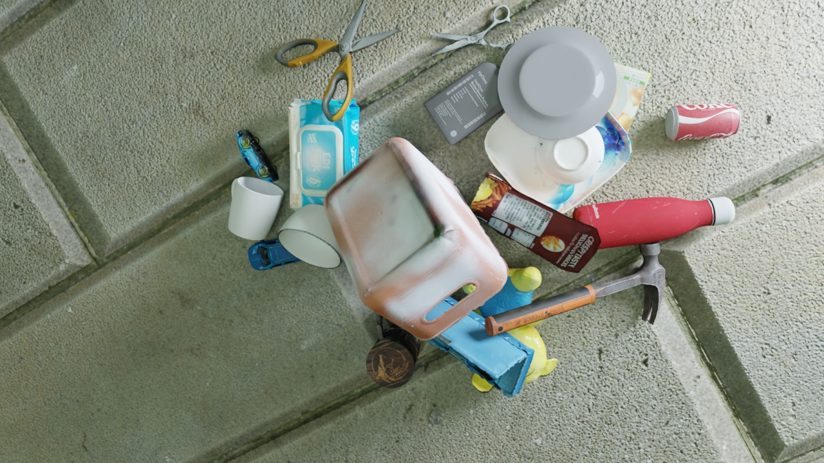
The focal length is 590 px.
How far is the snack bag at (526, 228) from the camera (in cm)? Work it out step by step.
Edges: (475, 194), (593, 256)
Real span ≈ 21.2 cm
Span in pixels = √((593 − 475)² + (256 − 194)²) = 133 px
Distance from the camera = focal length × real span ÷ span in pixels = 590 × 21.2 ÷ 133 = 94.0 cm
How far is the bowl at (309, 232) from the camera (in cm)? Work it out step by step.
Edges: (313, 204), (313, 265)
Real span ≈ 10.2 cm
Span in pixels = 265 − 204 = 61 px
Distance from the camera = focal length × real span ÷ span in pixels = 590 × 10.2 ÷ 61 = 98.7 cm
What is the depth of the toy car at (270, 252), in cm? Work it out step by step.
Edges: (252, 267), (295, 256)
Real span ≈ 7.8 cm
Span in pixels = √((295 − 252)² + (267 − 256)²) = 44 px
Distance from the camera = focal length × real span ÷ span in pixels = 590 × 7.8 ÷ 44 = 104.6 cm
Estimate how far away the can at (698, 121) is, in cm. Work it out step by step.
Edges: (665, 122), (740, 121)
Real span ≈ 11.6 cm
Span in pixels = √((740 − 665)² + (122 − 121)²) = 75 px
Distance from the camera = focal length × real span ÷ span in pixels = 590 × 11.6 ÷ 75 = 91.3 cm
